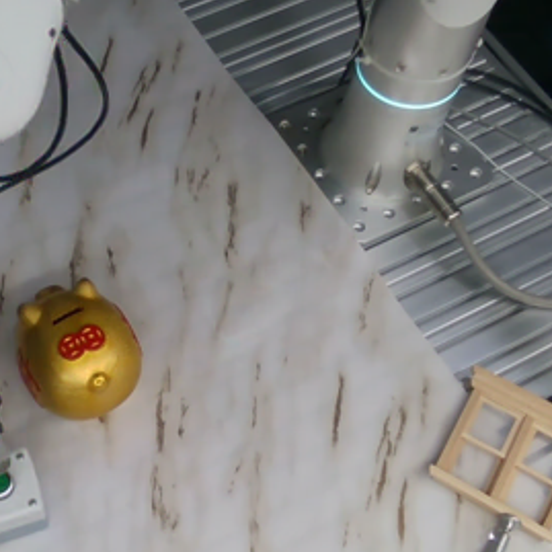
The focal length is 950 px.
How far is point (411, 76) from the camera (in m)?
1.036
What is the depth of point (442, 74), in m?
1.033
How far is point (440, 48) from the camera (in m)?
0.995
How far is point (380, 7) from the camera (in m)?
1.011
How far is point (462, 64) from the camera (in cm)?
103.7
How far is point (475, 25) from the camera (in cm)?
98.0
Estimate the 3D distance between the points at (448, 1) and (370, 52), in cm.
13.3
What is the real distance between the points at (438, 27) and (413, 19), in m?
0.026
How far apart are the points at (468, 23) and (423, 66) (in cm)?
6.6
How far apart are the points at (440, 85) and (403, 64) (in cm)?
5.4
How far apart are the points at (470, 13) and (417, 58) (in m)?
0.074
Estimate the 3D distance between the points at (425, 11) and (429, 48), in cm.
5.0
